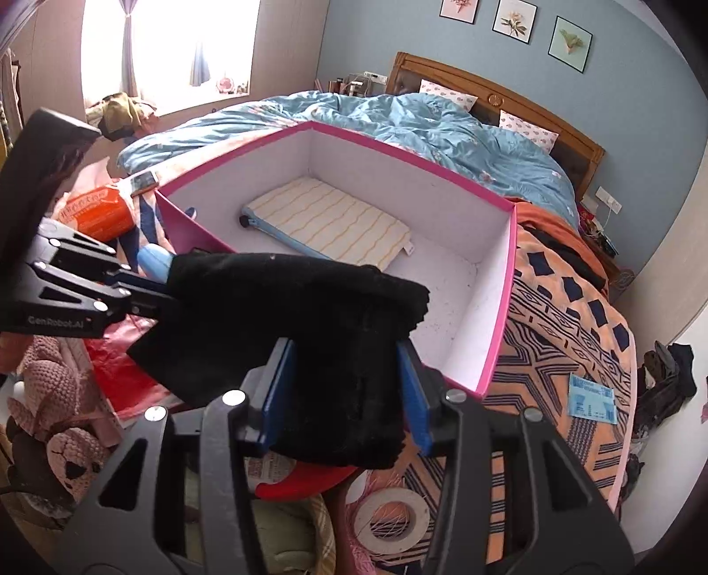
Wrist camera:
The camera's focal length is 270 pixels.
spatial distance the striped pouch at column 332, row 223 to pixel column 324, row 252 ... 55 mm
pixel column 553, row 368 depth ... 237 mm
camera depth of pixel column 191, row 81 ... 1620 mm
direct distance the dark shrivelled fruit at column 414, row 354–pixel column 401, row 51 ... Not visible
